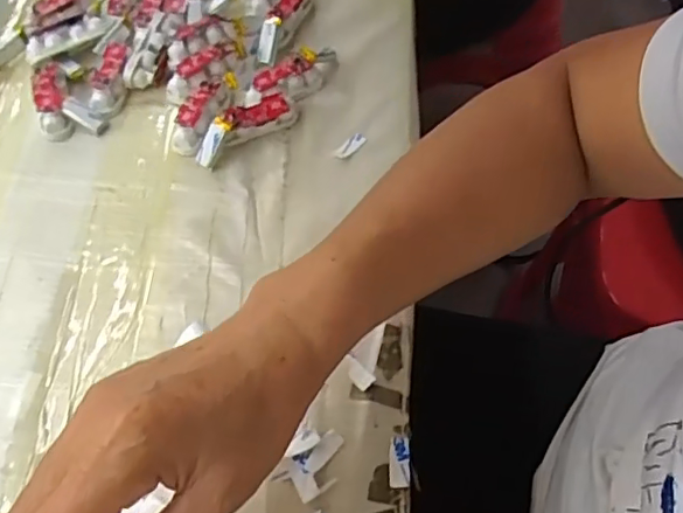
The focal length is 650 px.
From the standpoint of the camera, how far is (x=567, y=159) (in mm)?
329

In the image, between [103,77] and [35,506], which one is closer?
[35,506]

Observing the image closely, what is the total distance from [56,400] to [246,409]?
0.555ft

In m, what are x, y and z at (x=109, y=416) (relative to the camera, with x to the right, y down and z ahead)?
(-0.080, 0.056, 0.224)

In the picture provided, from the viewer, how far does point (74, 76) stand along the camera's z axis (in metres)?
0.481

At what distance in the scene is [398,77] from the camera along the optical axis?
482 mm

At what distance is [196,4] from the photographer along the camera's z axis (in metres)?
0.504

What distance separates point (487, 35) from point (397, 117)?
543 millimetres

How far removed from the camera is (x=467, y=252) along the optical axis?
0.332 m

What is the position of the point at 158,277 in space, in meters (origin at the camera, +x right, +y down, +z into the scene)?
(-0.112, 0.013, 0.399)

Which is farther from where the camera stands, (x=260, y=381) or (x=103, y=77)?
(x=103, y=77)

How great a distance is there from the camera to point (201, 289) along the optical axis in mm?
395

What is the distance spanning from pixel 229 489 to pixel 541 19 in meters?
0.894

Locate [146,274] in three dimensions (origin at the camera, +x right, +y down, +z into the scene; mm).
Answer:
(-119, 11, 400)

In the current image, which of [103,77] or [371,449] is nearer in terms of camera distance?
[371,449]

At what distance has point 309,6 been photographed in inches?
20.87

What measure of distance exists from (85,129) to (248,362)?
281 millimetres

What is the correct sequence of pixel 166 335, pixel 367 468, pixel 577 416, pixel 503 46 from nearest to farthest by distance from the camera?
pixel 367 468
pixel 166 335
pixel 577 416
pixel 503 46

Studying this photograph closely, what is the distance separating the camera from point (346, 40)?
0.506m

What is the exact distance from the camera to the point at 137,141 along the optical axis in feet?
1.506

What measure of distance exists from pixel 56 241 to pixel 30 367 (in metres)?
0.085

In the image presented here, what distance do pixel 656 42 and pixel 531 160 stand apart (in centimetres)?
7.2

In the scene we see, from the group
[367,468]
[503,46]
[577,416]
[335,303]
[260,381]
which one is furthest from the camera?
[503,46]
